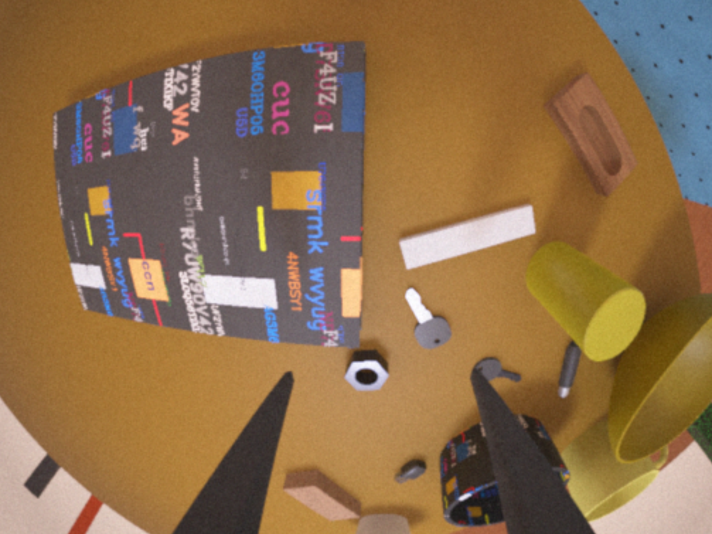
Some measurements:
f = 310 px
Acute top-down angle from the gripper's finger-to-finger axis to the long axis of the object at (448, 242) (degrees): 15°
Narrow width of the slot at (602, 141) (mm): 18 millimetres
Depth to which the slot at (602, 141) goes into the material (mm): 10 millimetres
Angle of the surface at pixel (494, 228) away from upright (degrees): 90°
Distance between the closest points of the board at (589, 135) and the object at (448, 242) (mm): 46 millimetres
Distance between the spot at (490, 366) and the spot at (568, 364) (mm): 66 millimetres
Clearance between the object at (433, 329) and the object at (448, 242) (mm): 14 millimetres
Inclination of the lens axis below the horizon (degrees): 68°
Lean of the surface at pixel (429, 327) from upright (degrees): 89°
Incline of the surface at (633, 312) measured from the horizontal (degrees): 0°
